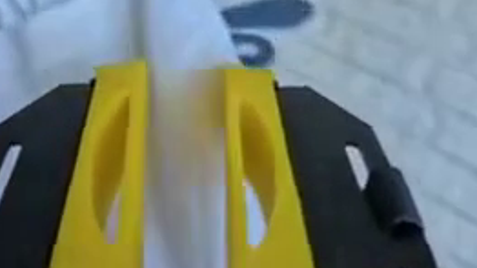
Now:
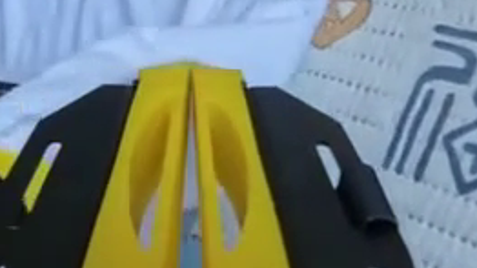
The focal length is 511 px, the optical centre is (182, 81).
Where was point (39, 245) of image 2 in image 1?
on the gripper
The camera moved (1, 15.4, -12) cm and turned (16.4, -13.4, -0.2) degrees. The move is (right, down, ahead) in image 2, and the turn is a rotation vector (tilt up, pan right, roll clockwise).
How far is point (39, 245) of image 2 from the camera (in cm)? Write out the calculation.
Same point in image 1: it moves with the camera, so can't triangulate
Depth ≈ 7.6 cm
